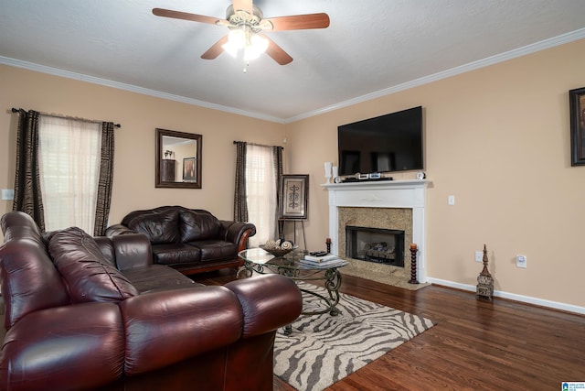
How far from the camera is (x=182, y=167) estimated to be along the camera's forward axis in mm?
4906

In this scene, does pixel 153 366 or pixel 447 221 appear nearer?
pixel 153 366

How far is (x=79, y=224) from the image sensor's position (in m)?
3.98

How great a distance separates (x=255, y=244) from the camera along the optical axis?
225 inches

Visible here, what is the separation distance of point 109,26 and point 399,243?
436 centimetres

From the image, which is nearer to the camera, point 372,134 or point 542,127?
point 542,127

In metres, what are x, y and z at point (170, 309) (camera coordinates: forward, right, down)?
(1.07, -0.43, 0.40)

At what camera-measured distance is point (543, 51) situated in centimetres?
318

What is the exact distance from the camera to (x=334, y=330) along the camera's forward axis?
2604 mm

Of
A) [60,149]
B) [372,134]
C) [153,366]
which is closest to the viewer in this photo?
[153,366]

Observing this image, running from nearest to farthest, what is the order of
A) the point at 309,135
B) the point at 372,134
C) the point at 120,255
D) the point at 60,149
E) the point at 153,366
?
the point at 153,366, the point at 120,255, the point at 60,149, the point at 372,134, the point at 309,135

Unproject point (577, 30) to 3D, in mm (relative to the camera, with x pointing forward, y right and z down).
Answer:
(2924, 2757, -1593)

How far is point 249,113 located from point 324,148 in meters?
1.57

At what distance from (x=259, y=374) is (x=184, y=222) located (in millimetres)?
3463

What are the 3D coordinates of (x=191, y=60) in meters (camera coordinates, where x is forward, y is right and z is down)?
(3.59, -1.20, -1.60)

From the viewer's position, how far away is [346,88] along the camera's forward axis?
177 inches

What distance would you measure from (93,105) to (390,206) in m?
4.40

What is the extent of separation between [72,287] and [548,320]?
369 centimetres

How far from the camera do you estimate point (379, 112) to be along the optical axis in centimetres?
468

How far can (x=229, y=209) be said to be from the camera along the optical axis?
546 cm

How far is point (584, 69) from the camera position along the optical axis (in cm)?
295

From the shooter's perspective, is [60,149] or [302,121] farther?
[302,121]

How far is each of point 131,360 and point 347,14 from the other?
2905 millimetres
